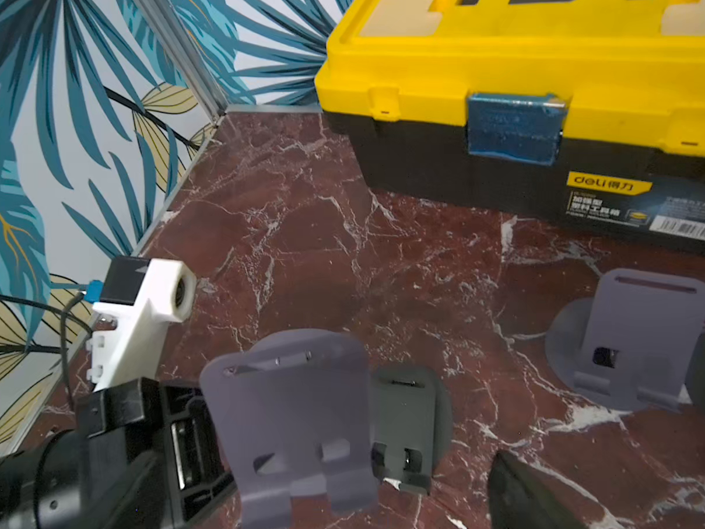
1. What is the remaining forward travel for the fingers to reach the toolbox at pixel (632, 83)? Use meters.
0.201 m.
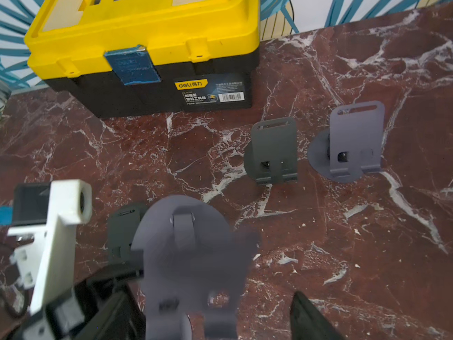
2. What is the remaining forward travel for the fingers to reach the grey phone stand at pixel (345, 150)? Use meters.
0.217 m.
